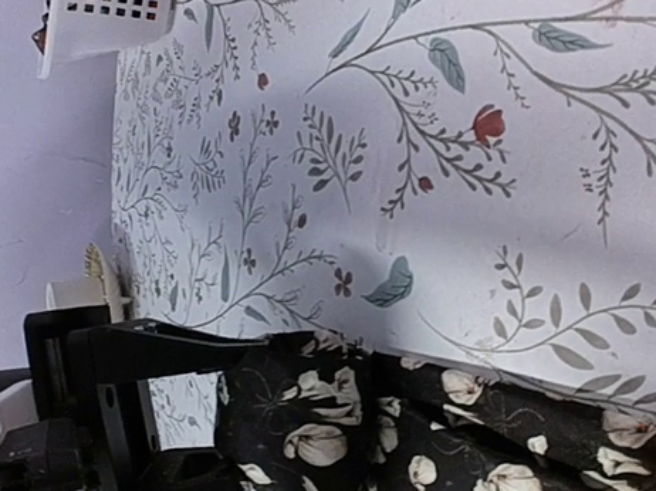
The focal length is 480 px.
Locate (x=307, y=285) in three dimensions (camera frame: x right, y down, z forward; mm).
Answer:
(-9, 18, 215)

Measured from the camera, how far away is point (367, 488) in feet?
0.559

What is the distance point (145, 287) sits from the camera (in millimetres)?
457

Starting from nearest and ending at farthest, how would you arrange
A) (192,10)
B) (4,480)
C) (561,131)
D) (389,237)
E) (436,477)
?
(4,480) < (561,131) < (436,477) < (389,237) < (192,10)

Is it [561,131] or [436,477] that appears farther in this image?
[436,477]

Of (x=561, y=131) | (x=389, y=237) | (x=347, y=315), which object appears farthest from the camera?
(x=347, y=315)

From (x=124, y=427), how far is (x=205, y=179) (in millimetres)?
177

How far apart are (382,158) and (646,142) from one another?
9.4 cm

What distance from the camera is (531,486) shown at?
11.2cm

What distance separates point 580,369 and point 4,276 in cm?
70.0

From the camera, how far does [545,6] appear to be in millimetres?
113

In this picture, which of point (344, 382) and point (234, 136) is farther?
point (234, 136)

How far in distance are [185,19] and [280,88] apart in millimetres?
181

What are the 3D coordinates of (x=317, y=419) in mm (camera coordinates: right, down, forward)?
(-3, 55, 146)

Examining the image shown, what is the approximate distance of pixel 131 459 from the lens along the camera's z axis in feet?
0.536

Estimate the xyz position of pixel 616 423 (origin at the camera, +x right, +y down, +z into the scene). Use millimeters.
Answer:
(71, 42, 98)

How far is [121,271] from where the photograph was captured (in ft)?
1.814

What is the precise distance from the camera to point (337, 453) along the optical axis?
0.481ft

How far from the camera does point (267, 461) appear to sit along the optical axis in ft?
0.477

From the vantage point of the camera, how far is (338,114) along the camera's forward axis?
0.191 m

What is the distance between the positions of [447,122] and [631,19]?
0.065m

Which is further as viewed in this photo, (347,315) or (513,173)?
(347,315)

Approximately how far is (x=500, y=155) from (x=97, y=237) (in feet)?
2.119
